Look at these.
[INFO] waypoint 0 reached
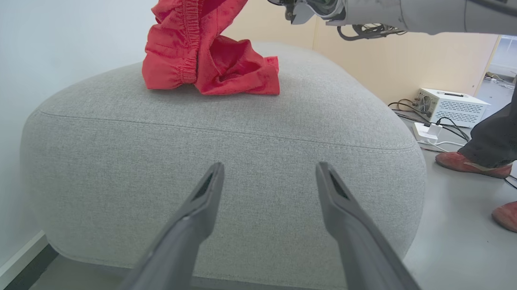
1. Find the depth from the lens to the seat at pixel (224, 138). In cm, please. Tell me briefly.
Close to 26.4 centimeters.
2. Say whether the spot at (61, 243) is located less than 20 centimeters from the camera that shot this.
Nope
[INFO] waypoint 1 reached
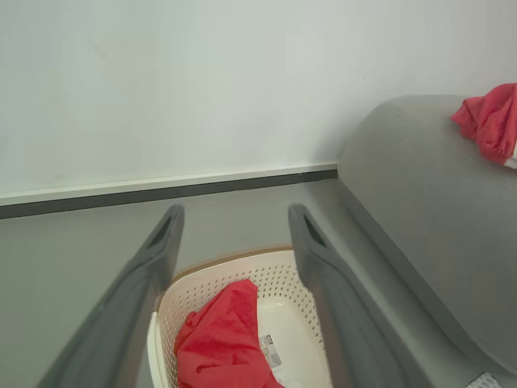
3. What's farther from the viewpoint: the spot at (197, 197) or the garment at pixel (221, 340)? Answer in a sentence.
I'd go with the spot at (197, 197).
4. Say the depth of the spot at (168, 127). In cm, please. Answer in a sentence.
It's 54.0 centimeters away.
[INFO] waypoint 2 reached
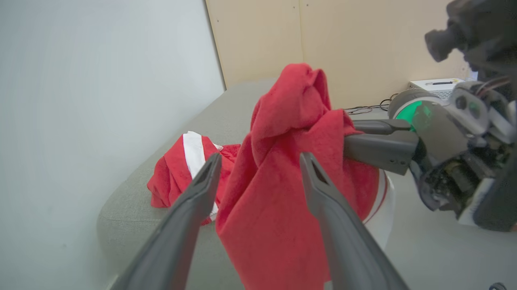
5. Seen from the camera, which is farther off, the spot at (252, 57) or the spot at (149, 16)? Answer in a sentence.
I think the spot at (252, 57).
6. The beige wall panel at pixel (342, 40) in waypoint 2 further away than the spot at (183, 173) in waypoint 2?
Yep
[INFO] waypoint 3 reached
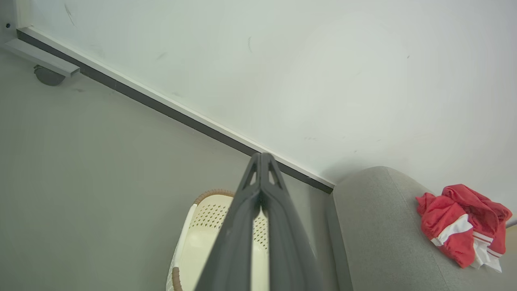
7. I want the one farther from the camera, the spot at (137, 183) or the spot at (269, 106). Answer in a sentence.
The spot at (269, 106) is the farther one.
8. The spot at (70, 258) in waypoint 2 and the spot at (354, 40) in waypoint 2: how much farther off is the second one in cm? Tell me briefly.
Around 79.7 centimeters, I think.
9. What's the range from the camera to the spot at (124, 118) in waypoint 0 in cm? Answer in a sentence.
The spot at (124, 118) in waypoint 0 sits about 27.1 centimeters away.
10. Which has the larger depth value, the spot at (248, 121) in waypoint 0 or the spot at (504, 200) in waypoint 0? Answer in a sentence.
I'd go with the spot at (504, 200) in waypoint 0.
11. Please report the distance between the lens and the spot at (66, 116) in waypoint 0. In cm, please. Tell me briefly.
27.7 centimeters or so.
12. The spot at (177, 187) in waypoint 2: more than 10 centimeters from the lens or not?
Yep
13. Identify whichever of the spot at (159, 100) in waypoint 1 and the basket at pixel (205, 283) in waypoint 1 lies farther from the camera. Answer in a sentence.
It's the spot at (159, 100) in waypoint 1.
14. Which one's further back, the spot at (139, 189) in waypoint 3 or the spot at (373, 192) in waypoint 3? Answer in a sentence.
That's the spot at (373, 192) in waypoint 3.
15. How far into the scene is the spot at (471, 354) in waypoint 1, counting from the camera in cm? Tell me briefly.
Estimated at 47.9 centimeters.
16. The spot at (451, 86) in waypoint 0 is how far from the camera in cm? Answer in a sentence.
I'd say 136.8 centimeters.
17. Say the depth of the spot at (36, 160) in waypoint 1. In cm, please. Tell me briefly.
Somewhere near 46.3 centimeters.
